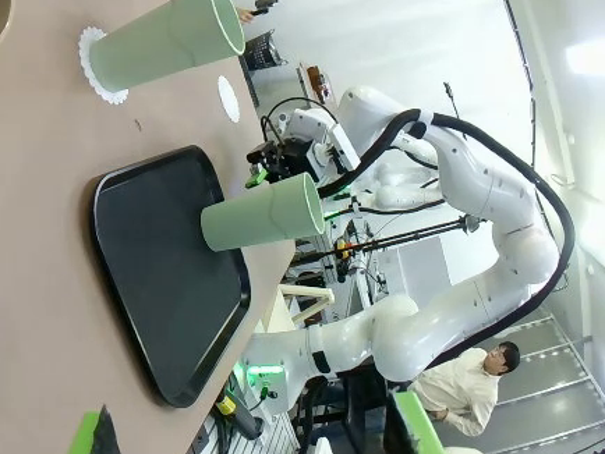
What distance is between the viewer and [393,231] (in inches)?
104.34

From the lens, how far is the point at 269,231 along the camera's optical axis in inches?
26.45

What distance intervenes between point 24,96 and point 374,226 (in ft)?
7.676

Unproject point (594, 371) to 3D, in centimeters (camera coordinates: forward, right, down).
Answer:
(363.2, 247.0, 118.1)

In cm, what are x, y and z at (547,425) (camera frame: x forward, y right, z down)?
(329.5, 186.5, 146.7)

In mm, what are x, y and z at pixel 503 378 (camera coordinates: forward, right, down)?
(3994, 1753, 1283)

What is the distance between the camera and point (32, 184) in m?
0.378

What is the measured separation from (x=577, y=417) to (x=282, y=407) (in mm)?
3199

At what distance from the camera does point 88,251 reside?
17.15 inches

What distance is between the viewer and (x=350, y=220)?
2589mm

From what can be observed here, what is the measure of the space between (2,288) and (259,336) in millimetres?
822

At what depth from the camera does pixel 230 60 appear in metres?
1.036

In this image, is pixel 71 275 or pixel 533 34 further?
pixel 533 34

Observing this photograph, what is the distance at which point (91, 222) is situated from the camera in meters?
0.433

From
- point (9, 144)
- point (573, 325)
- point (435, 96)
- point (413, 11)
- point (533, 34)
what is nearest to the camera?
point (9, 144)

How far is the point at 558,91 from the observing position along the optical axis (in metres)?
3.502

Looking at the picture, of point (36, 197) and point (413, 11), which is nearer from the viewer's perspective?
point (36, 197)

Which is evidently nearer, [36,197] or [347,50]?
[36,197]

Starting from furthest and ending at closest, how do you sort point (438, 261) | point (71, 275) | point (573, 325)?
point (573, 325) > point (438, 261) > point (71, 275)

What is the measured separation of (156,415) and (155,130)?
35.4 cm

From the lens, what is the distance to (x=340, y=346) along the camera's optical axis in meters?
1.036

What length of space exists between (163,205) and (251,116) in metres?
0.536

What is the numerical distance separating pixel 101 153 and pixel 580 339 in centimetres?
457.3
